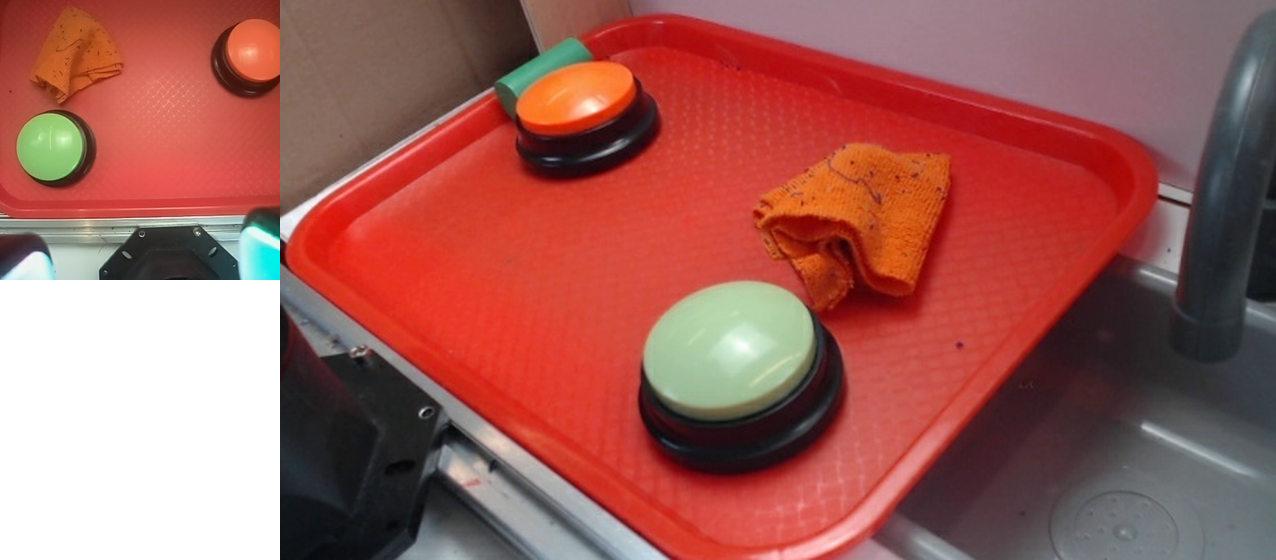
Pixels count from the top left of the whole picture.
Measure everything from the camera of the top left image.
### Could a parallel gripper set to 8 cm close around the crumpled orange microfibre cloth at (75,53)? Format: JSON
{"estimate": false}

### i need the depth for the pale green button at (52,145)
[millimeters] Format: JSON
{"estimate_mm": 261}

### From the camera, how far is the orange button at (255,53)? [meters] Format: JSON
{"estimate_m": 0.268}

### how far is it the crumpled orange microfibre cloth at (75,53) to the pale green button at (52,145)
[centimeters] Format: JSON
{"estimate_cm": 10.6}

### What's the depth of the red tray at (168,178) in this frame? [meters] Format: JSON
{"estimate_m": 0.297}

